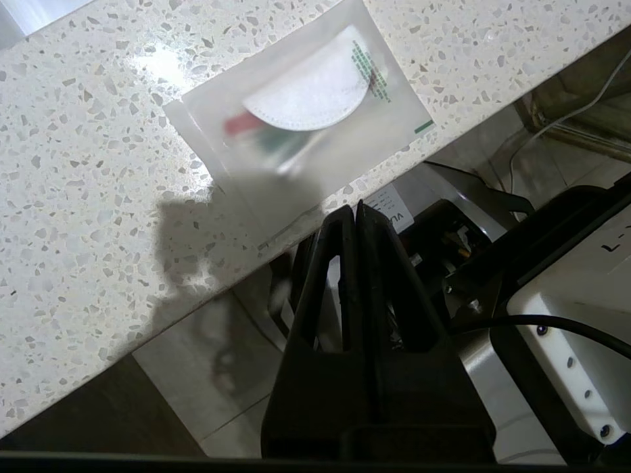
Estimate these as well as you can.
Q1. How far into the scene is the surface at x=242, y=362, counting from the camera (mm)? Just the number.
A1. 1017

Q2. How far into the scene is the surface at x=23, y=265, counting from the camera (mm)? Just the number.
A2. 174

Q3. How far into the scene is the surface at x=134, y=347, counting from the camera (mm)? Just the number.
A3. 183

